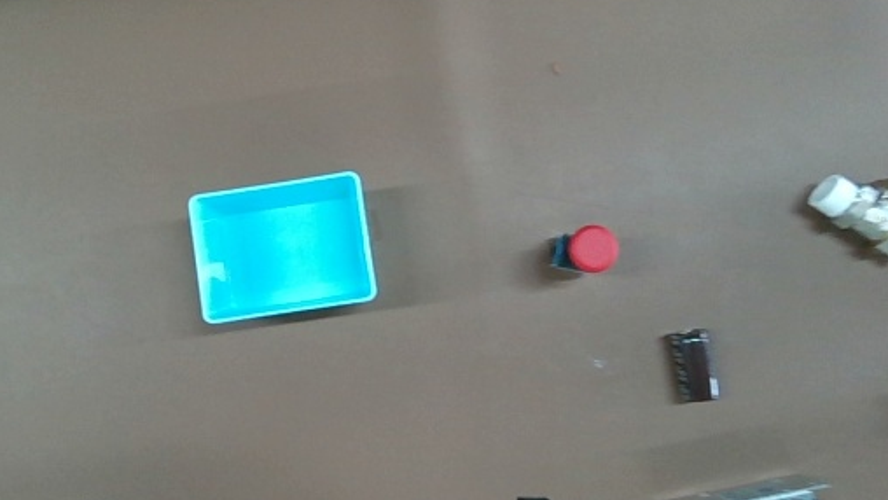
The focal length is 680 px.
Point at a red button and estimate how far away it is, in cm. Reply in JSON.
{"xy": [595, 249], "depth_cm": 54.2}
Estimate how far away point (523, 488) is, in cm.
60.6
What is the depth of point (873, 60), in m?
0.62
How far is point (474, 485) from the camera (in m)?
0.61
